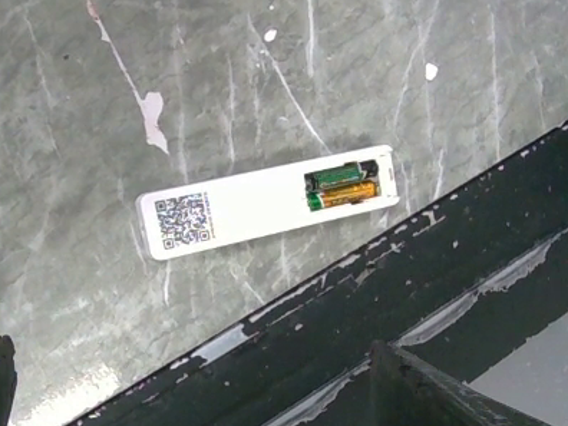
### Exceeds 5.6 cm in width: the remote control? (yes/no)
no

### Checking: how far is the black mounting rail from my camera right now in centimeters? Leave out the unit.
40.2

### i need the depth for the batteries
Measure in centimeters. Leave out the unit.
34.9

